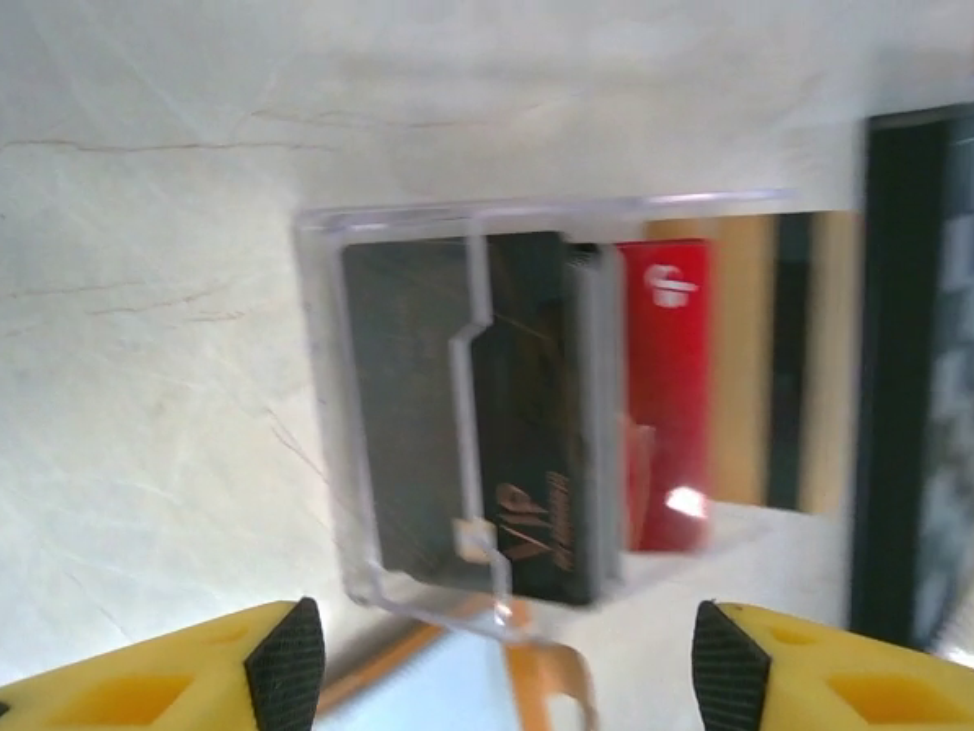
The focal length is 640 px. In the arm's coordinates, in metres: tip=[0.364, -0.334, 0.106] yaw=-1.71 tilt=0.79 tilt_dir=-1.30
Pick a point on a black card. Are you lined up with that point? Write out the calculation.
Black card: at (529, 410)
Where the gripper would land if it went straight down: (263, 495)
Error right in the image: about 0.044 m
Error up in the image: about 0.021 m
Image right, in the arm's axes = (cos(yaw), sin(yaw)) = (cos(-1.71), sin(-1.71)) = (-0.139, -0.990)
Image up, in the arm's axes = (-sin(yaw), cos(yaw)) = (0.990, -0.139)
Move = error right * image right + error up * image up = 0.044 * (-0.139, -0.990) + 0.021 * (0.990, -0.139) = (0.015, -0.046) m
Target = tip + move = (0.364, -0.334) + (0.015, -0.046) = (0.379, -0.380) m
Distance to move = sqrt(0.015^2 + (-0.046)^2) = 0.048 m
Lined up (within 0.02 m)? 0.048 >= 0.02, so no
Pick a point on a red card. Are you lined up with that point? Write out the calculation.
Red card: at (663, 394)
Where the gripper would land if it went straight down: (263, 495)
Error right in the image: about 0.086 m
Error up in the image: about 0.021 m
Image right, in the arm's axes = (cos(yaw), sin(yaw)) = (cos(-1.71), sin(-1.71)) = (-0.139, -0.990)
Image up, in the arm's axes = (-sin(yaw), cos(yaw)) = (0.990, -0.139)
Move = error right * image right + error up * image up = 0.086 * (-0.139, -0.990) + 0.021 * (0.990, -0.139) = (0.009, -0.088) m
Target = tip + move = (0.364, -0.334) + (0.009, -0.088) = (0.373, -0.422) m
Distance to move = sqrt(0.009^2 + (-0.088)^2) = 0.088 m
Lined up (within 0.02 m)? 0.088 >= 0.02, so no
